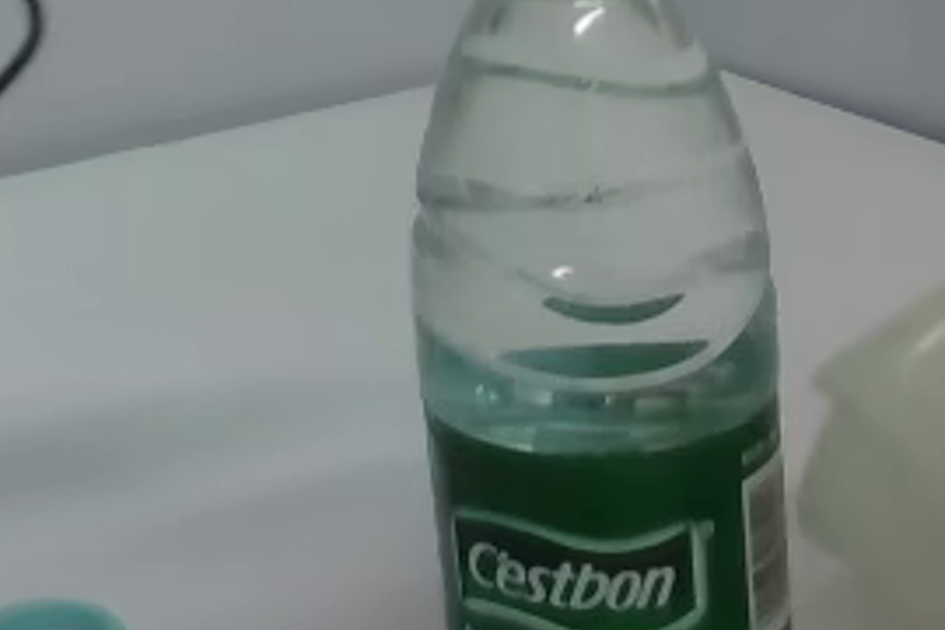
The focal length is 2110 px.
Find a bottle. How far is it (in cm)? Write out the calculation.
Pixel: (589, 229)
Edges: (422, 360), (775, 335)
Span in the image = √((775 − 422)² + (360 − 335)²) = 354 px
Physical span ≈ 5.7 cm
Depth = focal length × physical span / span in the image = 2110 × 5.7 / 354 = 34.0 cm
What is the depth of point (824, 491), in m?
0.372
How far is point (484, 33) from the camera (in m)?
0.343
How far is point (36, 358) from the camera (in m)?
0.624
